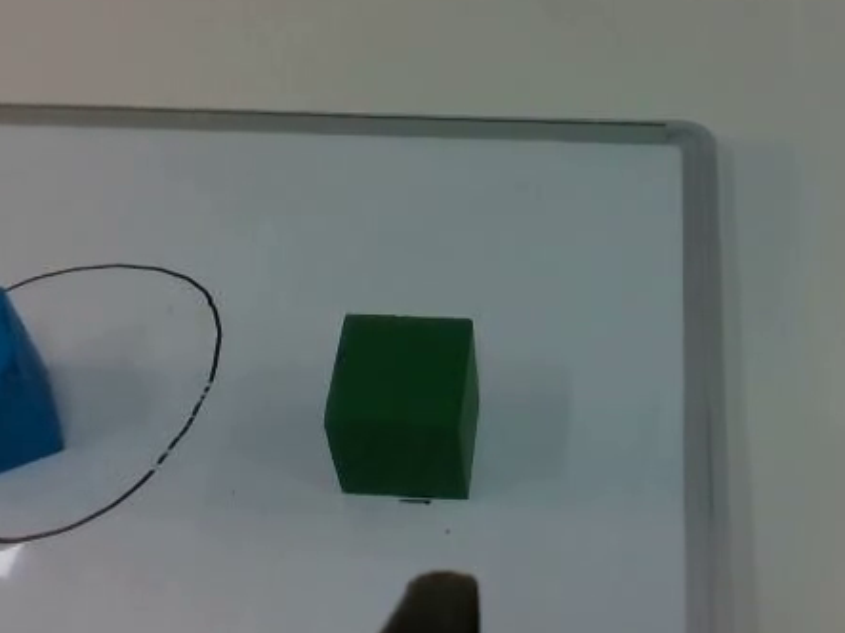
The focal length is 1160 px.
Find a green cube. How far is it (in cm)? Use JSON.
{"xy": [401, 403], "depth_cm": 39.9}
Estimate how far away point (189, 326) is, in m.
0.495
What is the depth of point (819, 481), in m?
0.436
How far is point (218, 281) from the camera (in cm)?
51.2
